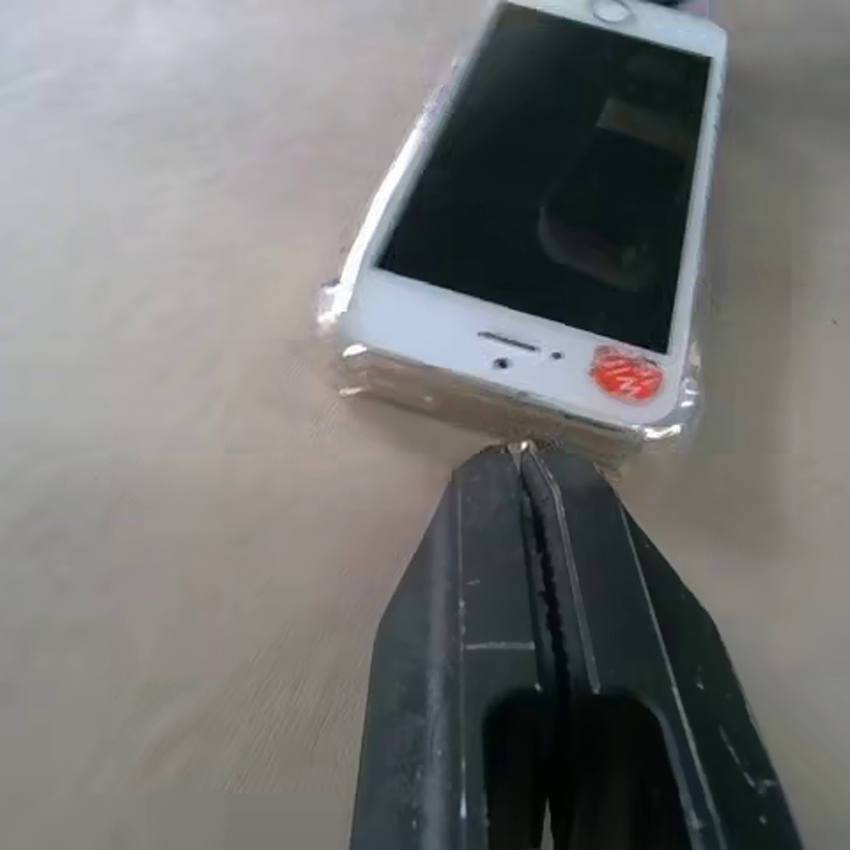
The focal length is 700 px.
I'm curious how wide the small red round sticker is. (in millimetres) Reply in plain English.
Approximately 11 mm.
